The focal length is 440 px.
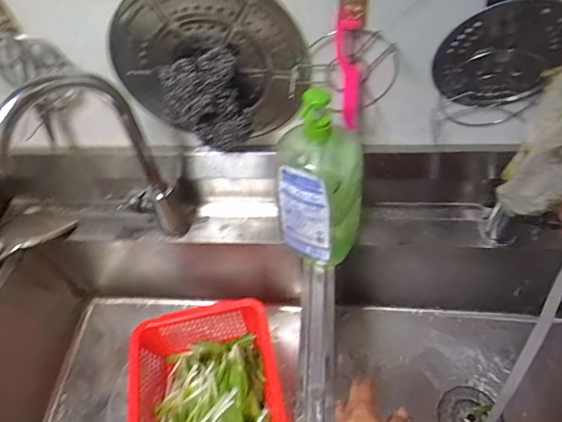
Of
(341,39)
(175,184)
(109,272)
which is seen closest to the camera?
(341,39)

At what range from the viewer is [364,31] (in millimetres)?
527

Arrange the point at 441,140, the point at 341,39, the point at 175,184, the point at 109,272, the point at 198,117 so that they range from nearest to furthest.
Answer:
the point at 341,39, the point at 198,117, the point at 441,140, the point at 175,184, the point at 109,272

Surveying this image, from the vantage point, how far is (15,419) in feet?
2.612

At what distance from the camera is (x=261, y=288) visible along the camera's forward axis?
919 millimetres

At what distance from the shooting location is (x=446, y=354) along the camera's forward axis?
0.836 metres

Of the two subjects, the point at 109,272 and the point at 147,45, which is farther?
the point at 109,272

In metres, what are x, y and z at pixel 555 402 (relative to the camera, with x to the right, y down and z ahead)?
(0.484, 0.338, 0.771)

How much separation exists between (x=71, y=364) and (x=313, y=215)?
0.653 metres

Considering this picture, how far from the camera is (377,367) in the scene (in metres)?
0.842

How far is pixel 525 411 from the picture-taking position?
0.761m

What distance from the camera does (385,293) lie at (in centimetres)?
87.2

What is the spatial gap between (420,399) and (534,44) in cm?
64.0

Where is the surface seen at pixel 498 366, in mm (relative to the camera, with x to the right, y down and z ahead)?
(404, 289, 813)

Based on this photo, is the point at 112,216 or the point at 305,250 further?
the point at 112,216

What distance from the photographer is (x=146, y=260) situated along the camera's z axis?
840mm

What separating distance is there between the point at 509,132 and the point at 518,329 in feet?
1.370

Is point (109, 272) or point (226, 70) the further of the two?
point (109, 272)

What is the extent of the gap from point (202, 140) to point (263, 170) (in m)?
0.115

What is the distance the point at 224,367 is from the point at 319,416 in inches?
9.96

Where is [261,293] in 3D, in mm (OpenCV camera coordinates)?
(-41, 176, 932)

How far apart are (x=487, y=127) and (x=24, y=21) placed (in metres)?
0.658

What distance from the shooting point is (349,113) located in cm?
63.9
